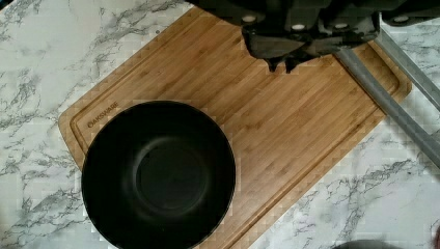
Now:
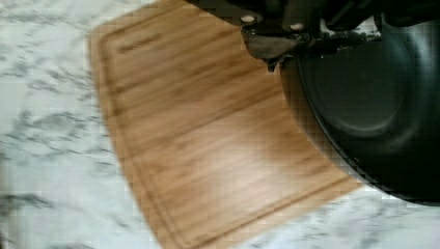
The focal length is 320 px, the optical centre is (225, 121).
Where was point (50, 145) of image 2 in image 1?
[54, 223]
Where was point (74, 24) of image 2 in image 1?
[45, 116]
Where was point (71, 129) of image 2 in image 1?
[67, 203]
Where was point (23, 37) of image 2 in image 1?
[7, 140]
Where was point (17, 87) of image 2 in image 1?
[13, 183]
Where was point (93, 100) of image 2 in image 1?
[79, 172]
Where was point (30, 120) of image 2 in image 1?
[30, 207]
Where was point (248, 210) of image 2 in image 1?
[236, 224]
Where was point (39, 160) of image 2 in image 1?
[47, 239]
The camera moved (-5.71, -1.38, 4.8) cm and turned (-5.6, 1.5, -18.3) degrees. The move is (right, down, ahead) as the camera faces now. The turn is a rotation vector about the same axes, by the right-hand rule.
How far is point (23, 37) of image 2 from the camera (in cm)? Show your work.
In image 1: (7, 140)
Lens distortion: small
With the camera's turn undone = (7, 140) rotated by (5.6, -1.5, 18.3) degrees = (3, 37)
Parallax in x = 3 - 23 = -20 px
Pixels from centre = 3 - 225 = -222 px
Depth = (focal length * move right - pixels from centre * move ahead) / parallax = (320 * (-5.71) - (-222) * 4.8) / (-20) = (-1827.2 - (-1065.6)) / (-20) = -761.6 / (-20) = 38.1 cm
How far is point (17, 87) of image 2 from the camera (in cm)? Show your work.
In image 1: (13, 183)
Lens distortion: small
With the camera's turn undone = (13, 183) rotated by (5.6, -1.5, 18.3) degrees = (-2, 81)
Parallax in x = -2 - 17 = -19 px
Pixels from centre = -2 - 225 = -227 px
Depth = (focal length * move right - pixels from centre * move ahead) / parallax = (320 * (-5.71) - (-227) * 4.8) / (-19) = (-1827.2 - (-1089.6)) / (-19) = -737.6 / (-19) = 38.8 cm
